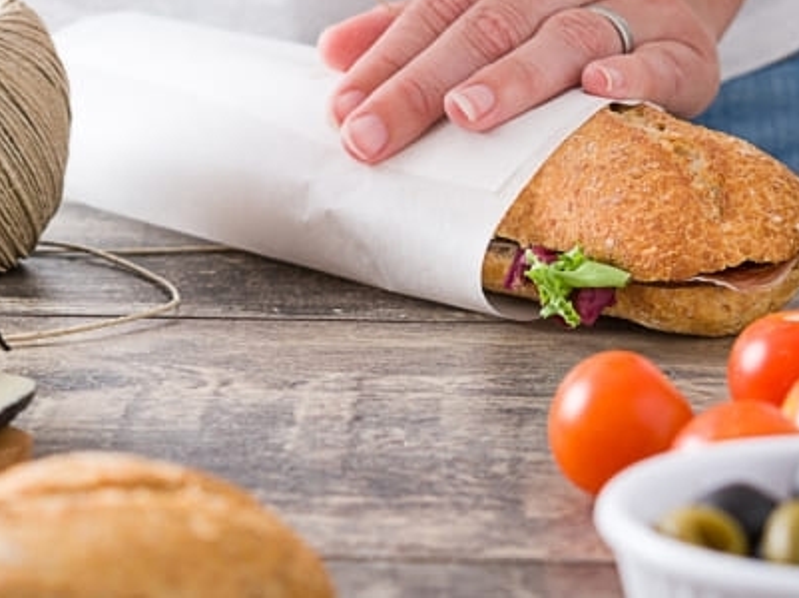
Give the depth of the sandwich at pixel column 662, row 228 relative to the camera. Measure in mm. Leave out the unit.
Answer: 1046
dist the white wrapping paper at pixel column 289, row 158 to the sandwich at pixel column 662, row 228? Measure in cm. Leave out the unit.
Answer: 17.4
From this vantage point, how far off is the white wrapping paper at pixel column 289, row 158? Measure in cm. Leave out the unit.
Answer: 114.7
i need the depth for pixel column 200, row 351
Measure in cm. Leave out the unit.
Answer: 102.1
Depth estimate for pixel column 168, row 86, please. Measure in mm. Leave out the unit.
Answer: 1216
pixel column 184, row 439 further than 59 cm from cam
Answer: Yes
